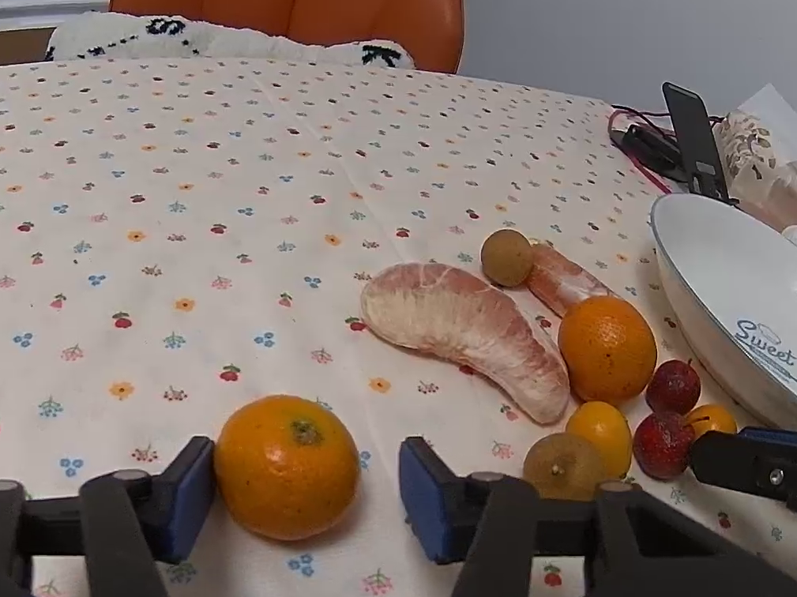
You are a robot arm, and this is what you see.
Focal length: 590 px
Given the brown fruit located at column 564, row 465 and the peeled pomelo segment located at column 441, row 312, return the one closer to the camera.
The brown fruit.
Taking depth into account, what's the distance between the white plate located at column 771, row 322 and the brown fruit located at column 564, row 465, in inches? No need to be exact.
About 10 inches.
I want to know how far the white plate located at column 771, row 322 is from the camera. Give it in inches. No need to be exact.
About 11 inches.
